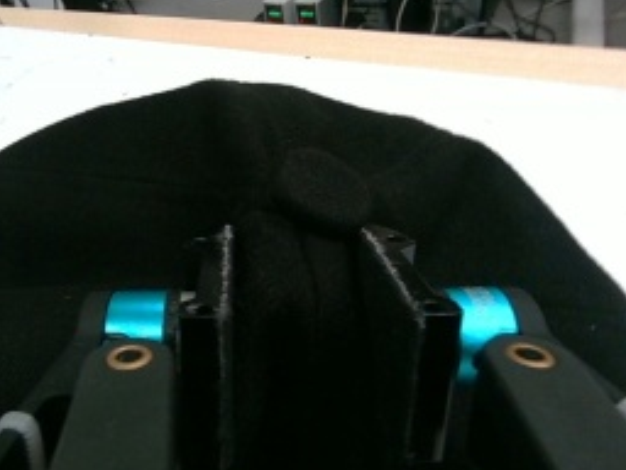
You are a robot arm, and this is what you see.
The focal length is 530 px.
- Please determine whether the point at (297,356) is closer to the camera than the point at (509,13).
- Yep.
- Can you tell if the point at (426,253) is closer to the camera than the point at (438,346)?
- Nope.
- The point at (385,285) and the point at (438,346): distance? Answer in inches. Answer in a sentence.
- Going straight from the point at (385,285) to the point at (438,346) covers 0.6 in.
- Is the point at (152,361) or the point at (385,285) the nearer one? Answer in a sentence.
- Looking at the point at (152,361) and the point at (385,285), the camera sits closer to the point at (152,361).
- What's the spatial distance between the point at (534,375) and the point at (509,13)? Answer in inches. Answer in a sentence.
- The real-world distance between the point at (534,375) and the point at (509,13) is approximately 70.8 in.
